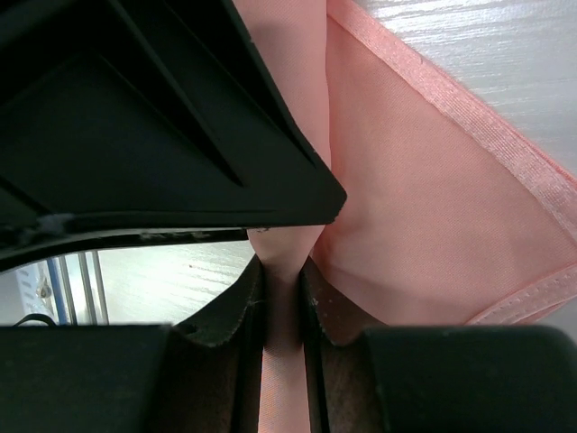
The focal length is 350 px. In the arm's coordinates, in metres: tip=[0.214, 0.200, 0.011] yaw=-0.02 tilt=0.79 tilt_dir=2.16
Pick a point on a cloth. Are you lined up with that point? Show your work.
Cloth: at (282, 271)
Going straight down, the gripper lands at: (291, 260)
Error right in the picture ≈ 0.011 m (as if seen from straight overhead; perspective puts the point's pixel left of the landing spot)
Error up in the picture ≈ 0.006 m (as if seen from straight overhead; perspective puts the point's pixel below the landing spot)
Picture right, in the arm's axes = (cos(yaw), sin(yaw)) = (cos(-0.02), sin(-0.02)) = (1.000, -0.020)
Picture up, in the arm's axes = (-sin(yaw), cos(yaw)) = (0.020, 1.000)
Move = error right × picture right + error up × picture up = 0.011 × (1.000, -0.020) + 0.006 × (0.020, 1.000) = (0.011, 0.006) m
Goal = tip + move = (0.214, 0.200) + (0.011, 0.006) = (0.225, 0.206) m
Distance to move = √(0.011² + 0.006²) = 0.013 m
Lined up (within 0.02 m)? 0.013 < 0.02, so yes
